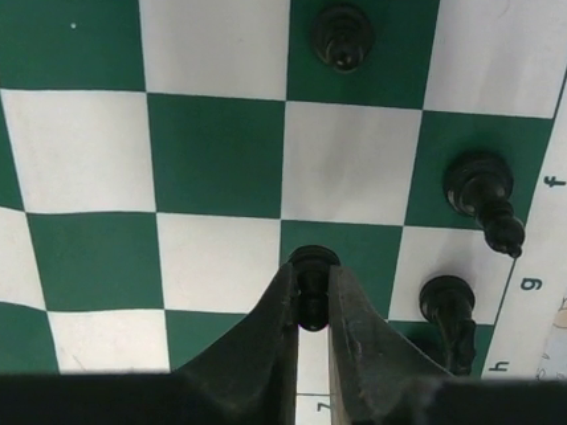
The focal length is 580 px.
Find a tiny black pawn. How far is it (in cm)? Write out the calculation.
Position in the image: (343, 36)
Endpoints: (320, 59), (364, 15)
Size in the image = √((364 - 320)² + (59 - 15)²) = 62 px
Physical size ≈ 1.5 cm
Distance from the camera = focal length · physical size / size in the image = 580 · 1.5 / 62 = 14.0 cm
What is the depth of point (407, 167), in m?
0.163
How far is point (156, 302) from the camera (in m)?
0.186
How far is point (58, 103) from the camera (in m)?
0.151
